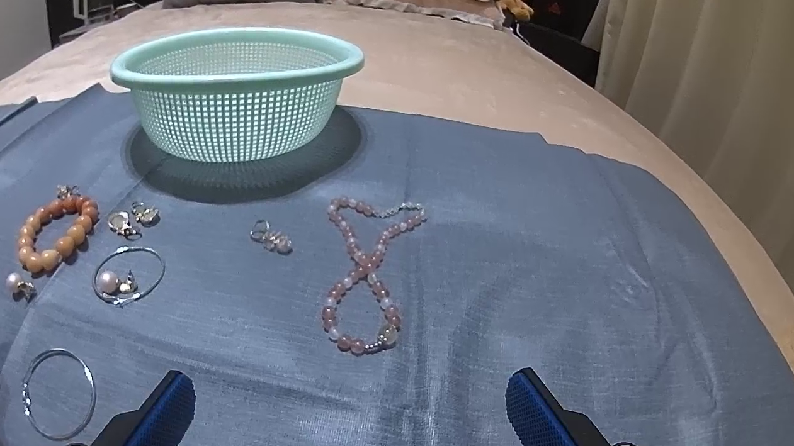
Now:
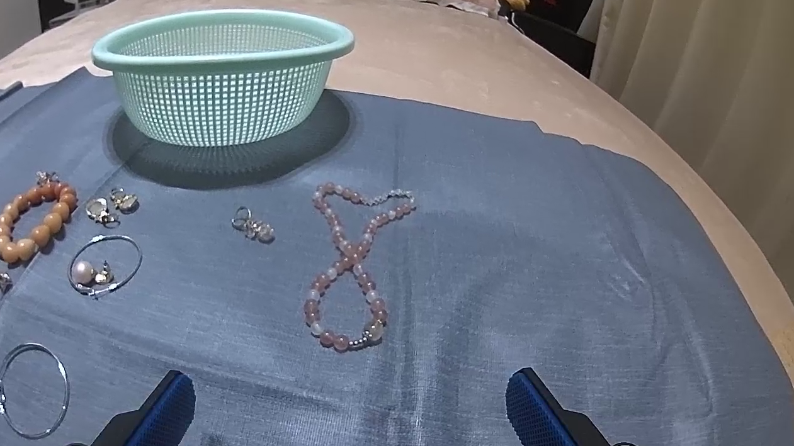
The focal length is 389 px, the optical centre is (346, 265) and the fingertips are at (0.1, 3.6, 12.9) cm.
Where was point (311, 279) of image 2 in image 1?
[329, 287]
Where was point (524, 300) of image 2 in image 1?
[532, 304]
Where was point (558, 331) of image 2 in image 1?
[566, 333]
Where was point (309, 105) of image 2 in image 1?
[322, 121]
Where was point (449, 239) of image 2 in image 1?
[460, 248]
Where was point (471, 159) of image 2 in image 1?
[480, 171]
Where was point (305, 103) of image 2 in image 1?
[318, 119]
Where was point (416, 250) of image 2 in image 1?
[428, 259]
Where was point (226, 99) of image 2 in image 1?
[242, 117]
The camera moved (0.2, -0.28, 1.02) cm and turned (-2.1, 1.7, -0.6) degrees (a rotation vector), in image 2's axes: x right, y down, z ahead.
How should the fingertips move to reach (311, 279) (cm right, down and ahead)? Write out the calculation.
Match in image 1: (329, 287)
Lens distortion: small
Without the rotation = (329, 287) rotated by (2.1, -1.7, 0.6) degrees = (317, 273)
Disparity in x = 317 - 311 = 6 px, too small to triangulate
Depth by eye ≈ 18.9 cm
Right of the camera = (x - centre x) × depth / focal length = (311 - 346) × 18.9 / 389 = -1.7 cm
Down from the camera = (y - centre y) × depth / focal length = (279 - 265) × 18.9 / 389 = 0.7 cm
Offset = (right, down, depth) - fingertips = (-1.7, 0.7, 18.9) - (0.1, 3.6, 12.9) = (-1.8, -2.9, 6.0) cm
Between the fingers? no
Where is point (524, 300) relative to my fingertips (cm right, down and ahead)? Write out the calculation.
Match in image 1: (532, 304)
Lens distortion: too large to triangulate
Depth by eye ≈ 19.3 cm
Right of the camera ≈ 9.6 cm
Down from the camera ≈ 1.9 cm
Offset = (right, down, depth) - fingertips = (9.6, 1.9, 19.3) - (0.1, 3.6, 12.9) = (9.5, -1.7, 6.4) cm
Between the fingers? no
